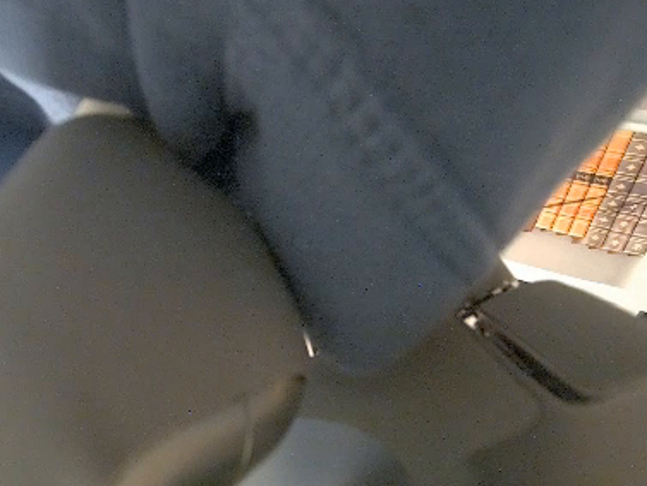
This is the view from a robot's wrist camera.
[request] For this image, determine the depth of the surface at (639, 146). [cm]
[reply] 39.3 centimetres
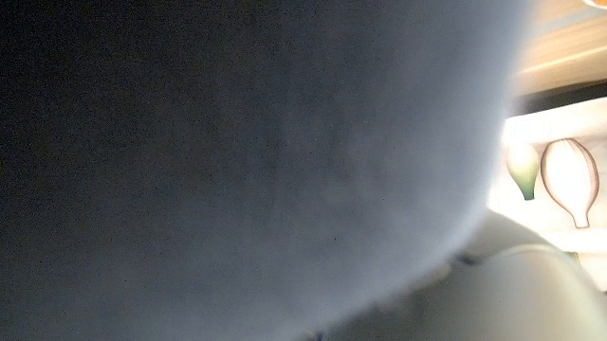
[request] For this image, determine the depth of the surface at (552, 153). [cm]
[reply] 33.2 centimetres
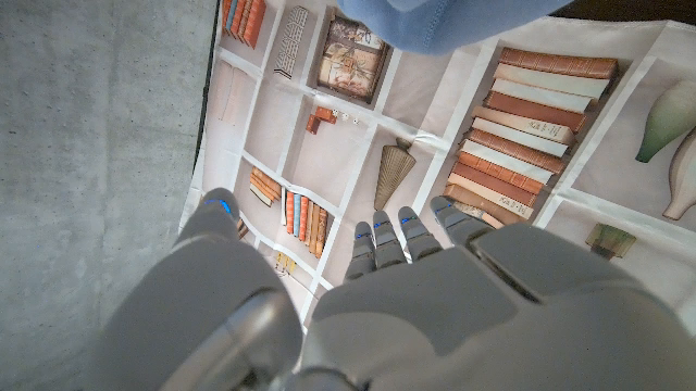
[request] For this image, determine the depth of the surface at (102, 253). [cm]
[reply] 87.7 centimetres
